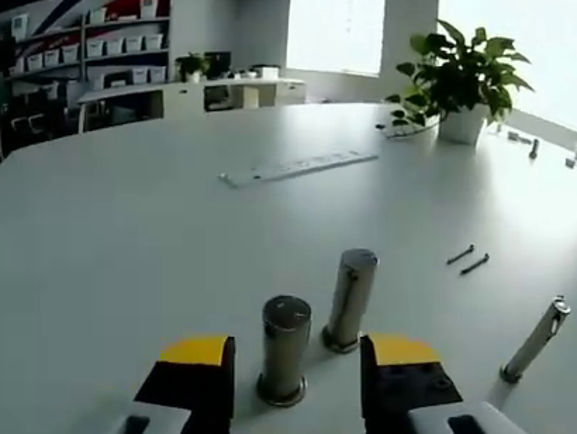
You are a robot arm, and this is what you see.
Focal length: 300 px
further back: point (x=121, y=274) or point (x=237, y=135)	Point (x=237, y=135)
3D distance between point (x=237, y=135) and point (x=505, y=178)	60.1 centimetres
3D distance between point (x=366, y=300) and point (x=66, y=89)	513.0 centimetres
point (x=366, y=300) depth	15.3 centimetres
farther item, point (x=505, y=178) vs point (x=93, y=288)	Point (x=505, y=178)
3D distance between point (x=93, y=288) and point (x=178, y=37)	565.0 centimetres
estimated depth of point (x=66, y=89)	332.3 centimetres
